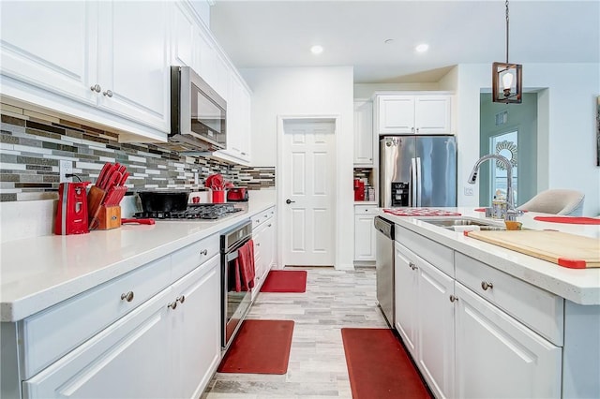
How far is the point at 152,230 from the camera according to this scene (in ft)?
4.58

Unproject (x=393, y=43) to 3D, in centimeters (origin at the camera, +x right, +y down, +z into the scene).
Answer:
(104, -175, 348)

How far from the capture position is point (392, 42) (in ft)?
11.3

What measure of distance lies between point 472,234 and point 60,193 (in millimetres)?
1689

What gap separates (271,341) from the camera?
2162mm

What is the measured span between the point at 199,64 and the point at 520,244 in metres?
2.18

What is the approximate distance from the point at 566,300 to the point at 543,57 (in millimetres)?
4529

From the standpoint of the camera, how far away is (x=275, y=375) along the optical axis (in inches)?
70.4

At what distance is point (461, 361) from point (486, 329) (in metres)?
0.25

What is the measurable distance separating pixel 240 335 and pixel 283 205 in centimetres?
218

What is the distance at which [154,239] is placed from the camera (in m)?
1.17

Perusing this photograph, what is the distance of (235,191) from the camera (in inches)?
147

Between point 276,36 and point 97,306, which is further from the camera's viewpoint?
point 276,36

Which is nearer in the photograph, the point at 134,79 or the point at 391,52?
the point at 134,79

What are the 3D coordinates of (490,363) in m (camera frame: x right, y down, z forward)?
(0.61, 0.52, 0.99)

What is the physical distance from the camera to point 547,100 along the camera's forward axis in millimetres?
4121

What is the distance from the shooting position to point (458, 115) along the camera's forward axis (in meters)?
4.06

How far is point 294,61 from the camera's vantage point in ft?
12.9

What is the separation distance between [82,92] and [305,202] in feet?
11.0

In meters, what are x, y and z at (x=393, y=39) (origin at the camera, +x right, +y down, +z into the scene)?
(1.02, -1.74, 3.39)

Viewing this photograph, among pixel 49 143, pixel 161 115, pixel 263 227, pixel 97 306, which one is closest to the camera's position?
pixel 97 306

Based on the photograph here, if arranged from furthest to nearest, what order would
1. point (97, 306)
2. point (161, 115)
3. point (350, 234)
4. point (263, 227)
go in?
point (350, 234), point (263, 227), point (161, 115), point (97, 306)

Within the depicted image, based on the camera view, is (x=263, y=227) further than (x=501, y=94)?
Yes
